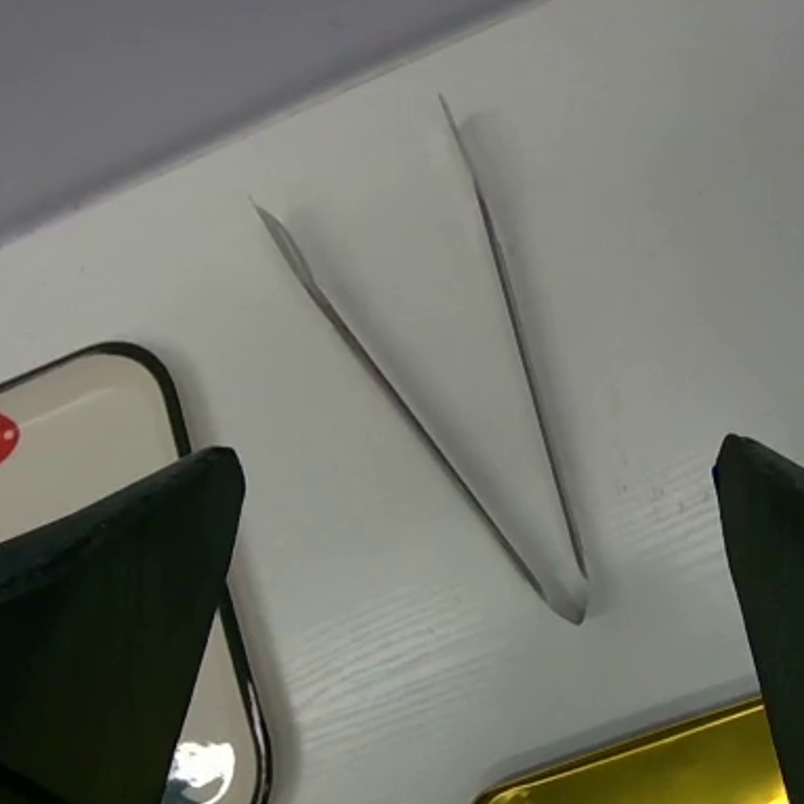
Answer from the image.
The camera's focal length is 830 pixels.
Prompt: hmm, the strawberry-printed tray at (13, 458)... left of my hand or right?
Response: left

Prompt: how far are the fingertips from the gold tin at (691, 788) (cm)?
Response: about 27.5 cm

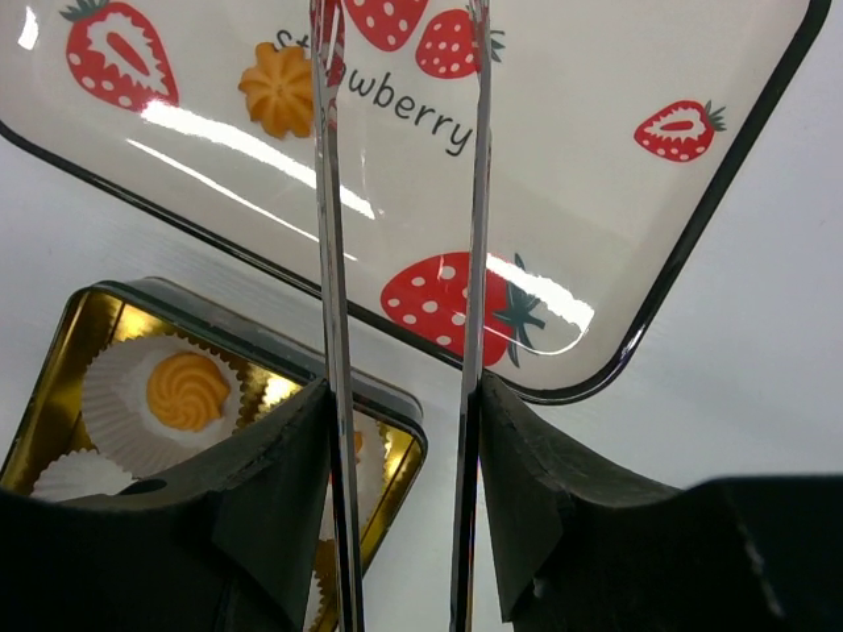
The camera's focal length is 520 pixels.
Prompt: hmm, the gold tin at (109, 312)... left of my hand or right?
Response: left

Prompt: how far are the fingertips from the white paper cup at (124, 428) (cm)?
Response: about 19.1 cm

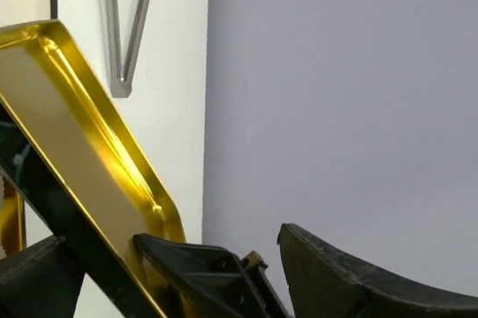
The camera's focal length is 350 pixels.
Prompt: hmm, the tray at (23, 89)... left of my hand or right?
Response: left

